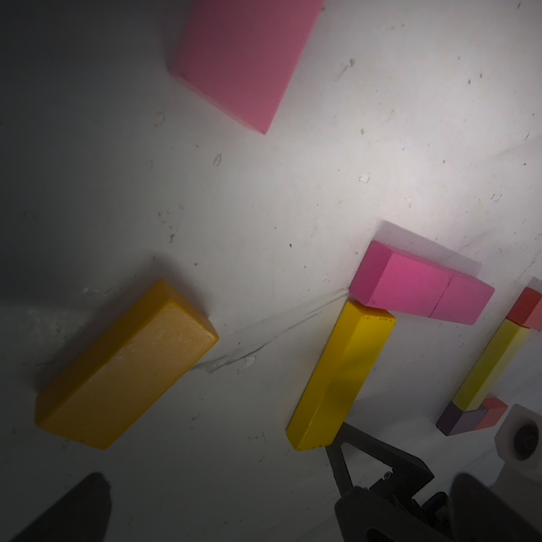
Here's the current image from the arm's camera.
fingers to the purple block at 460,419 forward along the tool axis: 17.8 centimetres
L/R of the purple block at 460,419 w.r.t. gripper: right
